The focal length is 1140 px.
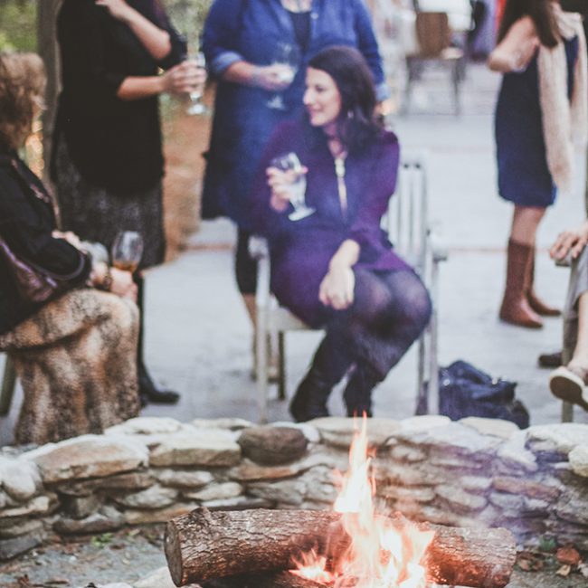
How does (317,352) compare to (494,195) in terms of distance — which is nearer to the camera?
(317,352)

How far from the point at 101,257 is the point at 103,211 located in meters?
0.29

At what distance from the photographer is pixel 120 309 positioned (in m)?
3.85

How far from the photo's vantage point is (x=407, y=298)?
410cm

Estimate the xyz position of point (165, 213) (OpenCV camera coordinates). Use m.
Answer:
(-0.86, -0.54, 7.66)

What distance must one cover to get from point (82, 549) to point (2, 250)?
97 centimetres

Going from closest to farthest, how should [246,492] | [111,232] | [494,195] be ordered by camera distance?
[246,492], [111,232], [494,195]

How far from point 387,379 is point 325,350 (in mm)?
917

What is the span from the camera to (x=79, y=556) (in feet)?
11.3

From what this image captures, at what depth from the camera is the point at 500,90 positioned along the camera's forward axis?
5.38 m

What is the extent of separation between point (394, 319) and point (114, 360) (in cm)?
100

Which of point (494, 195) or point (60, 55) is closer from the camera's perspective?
point (60, 55)

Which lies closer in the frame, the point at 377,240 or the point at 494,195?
the point at 377,240

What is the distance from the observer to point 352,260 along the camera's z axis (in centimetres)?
416

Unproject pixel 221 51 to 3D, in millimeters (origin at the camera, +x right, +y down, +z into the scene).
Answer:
(-294, -980, 4617)

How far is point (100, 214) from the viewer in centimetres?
436

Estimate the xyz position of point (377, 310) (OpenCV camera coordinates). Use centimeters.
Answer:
(30, 6, 405)

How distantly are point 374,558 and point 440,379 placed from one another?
1.67 metres

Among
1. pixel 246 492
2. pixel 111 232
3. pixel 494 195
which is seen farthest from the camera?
pixel 494 195

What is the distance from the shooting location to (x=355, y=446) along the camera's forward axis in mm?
3277

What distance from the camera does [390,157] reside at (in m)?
4.36

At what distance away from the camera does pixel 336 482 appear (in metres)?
3.64

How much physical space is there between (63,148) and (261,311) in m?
0.98
